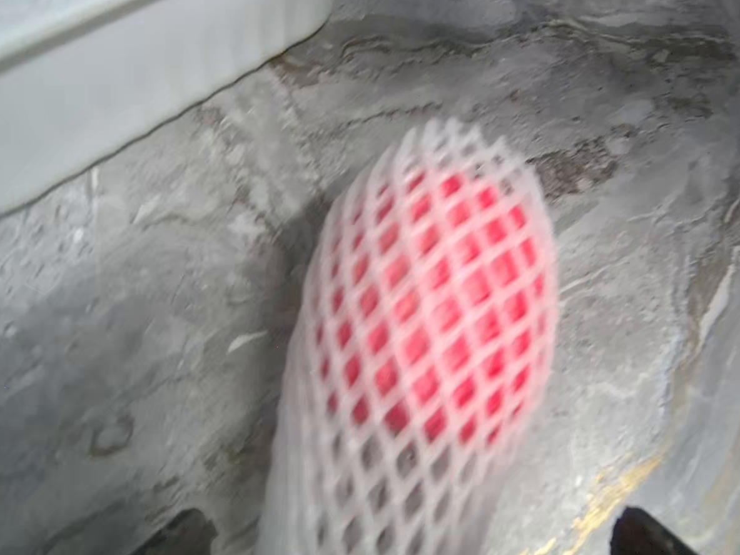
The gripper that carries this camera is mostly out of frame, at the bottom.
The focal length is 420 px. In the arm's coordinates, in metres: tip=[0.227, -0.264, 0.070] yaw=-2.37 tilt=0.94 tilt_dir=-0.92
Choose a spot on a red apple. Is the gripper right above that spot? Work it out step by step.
Red apple: at (442, 309)
Spot straight below the gripper: (389, 533)
Error right in the picture ≈ 0.006 m
Error up in the picture ≈ 0.052 m
Picture right, in the arm's axes = (cos(yaw), sin(yaw)) = (cos(-2.37), sin(-2.37)) = (-0.717, -0.697)
Picture up, in the arm's axes = (-sin(yaw), cos(yaw)) = (0.697, -0.717)
Move = error right × picture right + error up × picture up = 0.006 × (-0.717, -0.697) + 0.052 × (0.697, -0.717) = (0.032, -0.041) m
Target = tip + move = (0.227, -0.264) + (0.032, -0.041) = (0.259, -0.305) m
Length of the move = √(0.032² + (-0.041)²) = 0.052 m
Lined up (within 0.02 m)? 0.052 ≥ 0.02, so no
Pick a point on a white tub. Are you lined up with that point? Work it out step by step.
White tub: at (52, 119)
Spot straight below the gripper: (389, 533)
Error right in the picture ≈ -0.123 m
Error up in the picture ≈ 0.119 m
Picture right, in the arm's axes = (cos(yaw), sin(yaw)) = (cos(-2.37), sin(-2.37)) = (-0.717, -0.697)
Picture up, in the arm's axes = (-sin(yaw), cos(yaw)) = (0.697, -0.717)
Move = error right × picture right + error up × picture up = -0.123 × (-0.717, -0.697) + 0.119 × (0.697, -0.717) = (0.171, 0.000) m
Target = tip + move = (0.227, -0.264) + (0.171, 0.000) = (0.398, -0.264) m
Length of the move = √(0.171² + 0.000²) = 0.171 m
Lined up (within 0.02 m)? 0.171 ≥ 0.02, so no
